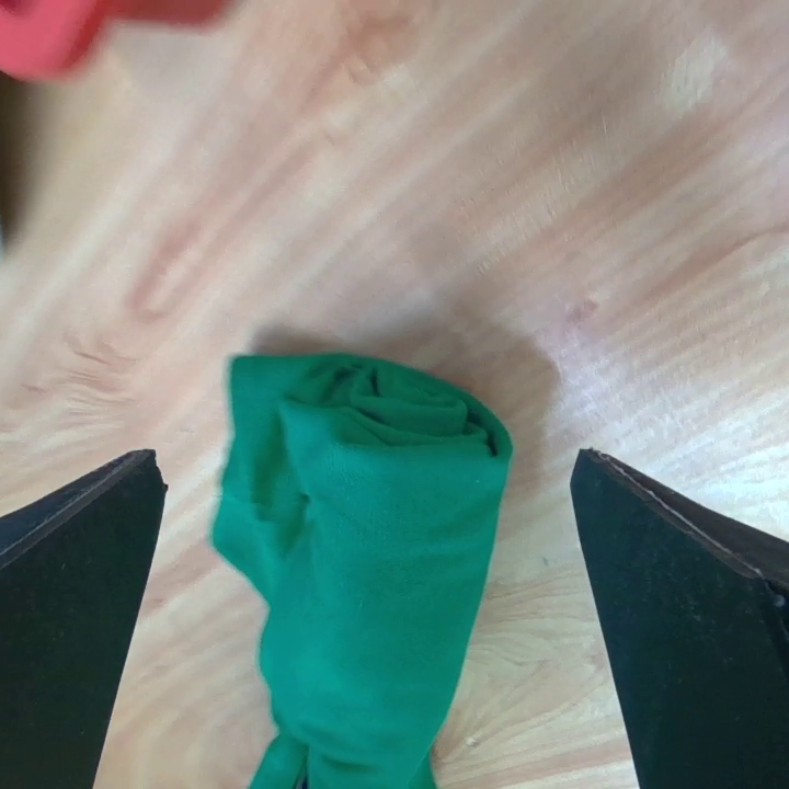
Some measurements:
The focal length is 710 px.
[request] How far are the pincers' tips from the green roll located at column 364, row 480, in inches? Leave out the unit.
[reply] 1.4
